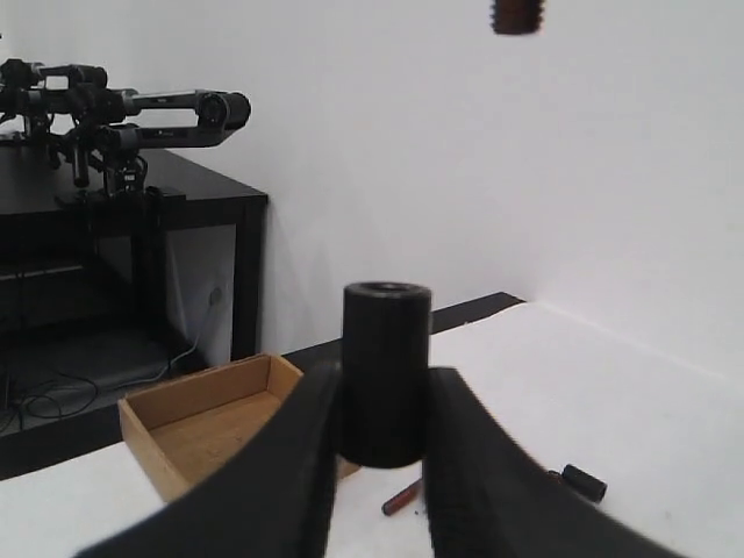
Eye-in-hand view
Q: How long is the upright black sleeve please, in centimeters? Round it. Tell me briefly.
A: Around 4cm, longest side.
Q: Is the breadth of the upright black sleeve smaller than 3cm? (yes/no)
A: Yes.
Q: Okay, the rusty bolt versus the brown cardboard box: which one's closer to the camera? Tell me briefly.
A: the rusty bolt
